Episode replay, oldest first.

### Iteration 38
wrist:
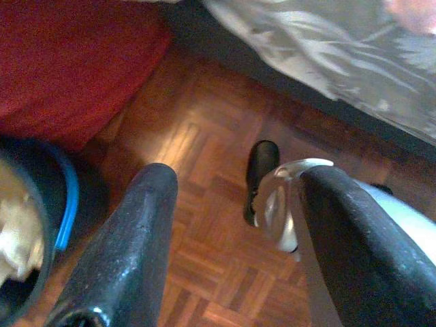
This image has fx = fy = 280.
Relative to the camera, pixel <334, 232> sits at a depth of 7.5 cm.
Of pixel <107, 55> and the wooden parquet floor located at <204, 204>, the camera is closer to pixel <107, 55>.
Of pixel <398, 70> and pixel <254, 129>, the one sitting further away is pixel <254, 129>.
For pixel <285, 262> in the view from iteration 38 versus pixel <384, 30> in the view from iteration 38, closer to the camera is pixel <384, 30> in the view from iteration 38.
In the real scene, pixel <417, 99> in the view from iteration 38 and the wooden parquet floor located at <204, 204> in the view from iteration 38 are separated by 46.3 cm, point to point.

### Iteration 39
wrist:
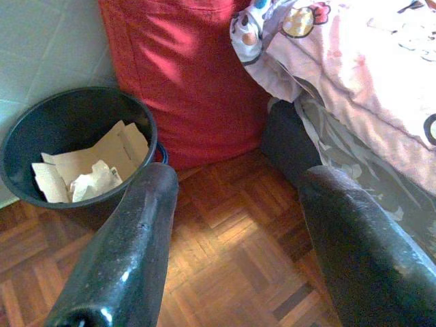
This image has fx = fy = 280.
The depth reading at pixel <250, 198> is 83.0 cm.
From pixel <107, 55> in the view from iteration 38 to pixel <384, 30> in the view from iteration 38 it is 39.0 cm.
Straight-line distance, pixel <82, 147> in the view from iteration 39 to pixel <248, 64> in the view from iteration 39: 47.6 cm.
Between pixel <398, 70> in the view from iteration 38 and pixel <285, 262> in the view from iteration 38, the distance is 49.8 cm.
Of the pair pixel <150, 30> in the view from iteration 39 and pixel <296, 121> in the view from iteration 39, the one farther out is pixel <296, 121> in the view from iteration 39.
